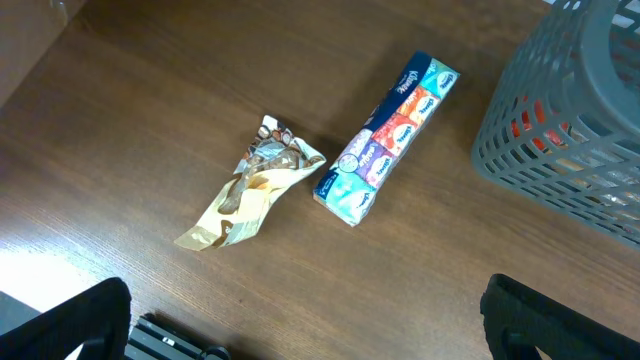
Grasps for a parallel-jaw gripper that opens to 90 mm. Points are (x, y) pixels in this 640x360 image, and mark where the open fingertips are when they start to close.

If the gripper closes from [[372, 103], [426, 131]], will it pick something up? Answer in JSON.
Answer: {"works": true}

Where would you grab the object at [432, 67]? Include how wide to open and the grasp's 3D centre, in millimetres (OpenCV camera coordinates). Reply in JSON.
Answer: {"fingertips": [[359, 119], [410, 154]], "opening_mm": 89, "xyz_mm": [93, -63, 470]}

